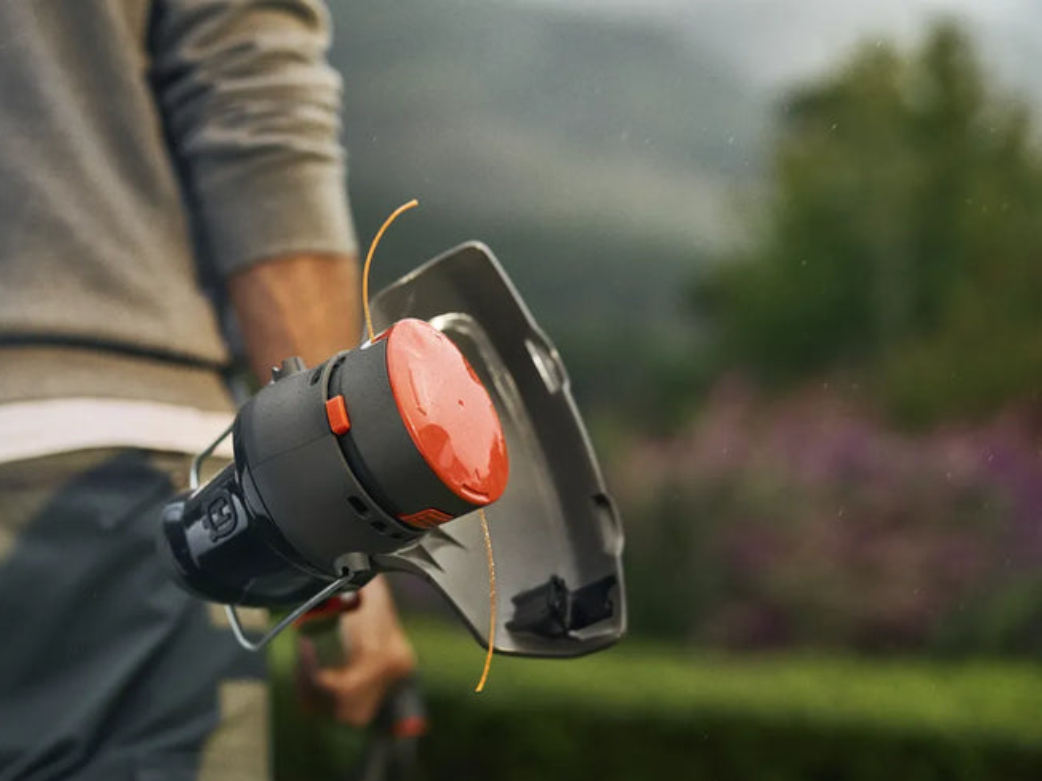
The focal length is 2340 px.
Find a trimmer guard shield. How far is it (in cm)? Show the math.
Location: (542, 476)
Edge pixels: (462, 246), (561, 655)
Size in the image = √((561 − 462)² + (655 − 246)²) = 421 px
Actual size ≈ 22.0 cm
Distance from the camera = focal length × actual size ÷ size in the image = 2340 × 22.0 ÷ 421 = 122.3 cm
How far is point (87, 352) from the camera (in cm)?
135.0
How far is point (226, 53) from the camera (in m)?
1.390
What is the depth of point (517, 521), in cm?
122.3
